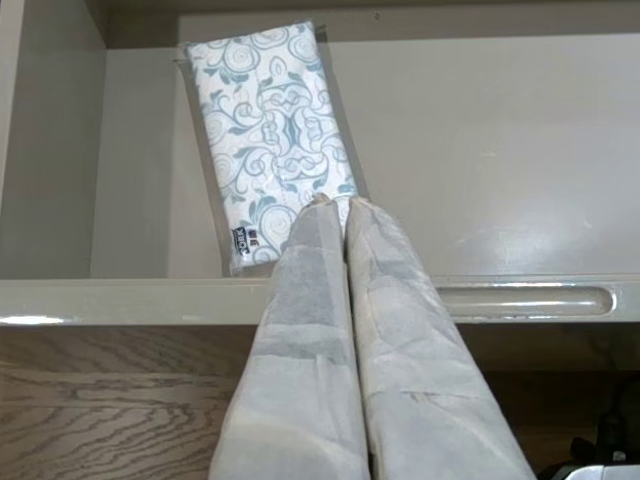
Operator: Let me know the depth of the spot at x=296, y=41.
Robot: 52.9 centimetres
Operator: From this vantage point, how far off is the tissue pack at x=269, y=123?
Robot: 50.2 centimetres
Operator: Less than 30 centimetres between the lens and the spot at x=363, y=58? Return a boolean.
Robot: false
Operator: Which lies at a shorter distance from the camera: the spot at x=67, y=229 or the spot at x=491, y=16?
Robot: the spot at x=67, y=229
